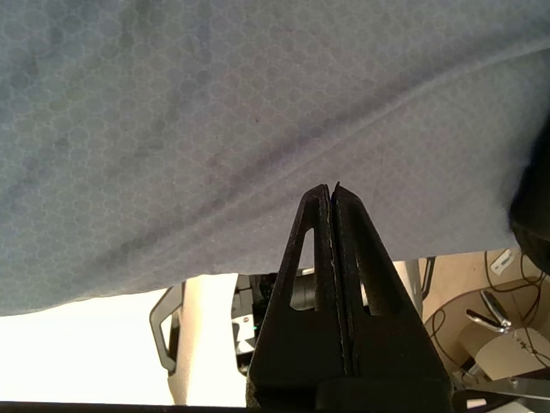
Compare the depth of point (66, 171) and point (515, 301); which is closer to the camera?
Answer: Looking at point (66, 171) and point (515, 301), the camera sits closer to point (66, 171).
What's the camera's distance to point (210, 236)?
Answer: The distance between the lens and point (210, 236) is 8.3 inches.
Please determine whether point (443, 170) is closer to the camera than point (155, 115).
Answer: No.
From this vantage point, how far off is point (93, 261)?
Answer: Relative to the camera, point (93, 261) sits at a depth of 8.1 inches.
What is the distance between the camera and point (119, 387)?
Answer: Point (119, 387) appears at a camera distance of 25.6 inches.
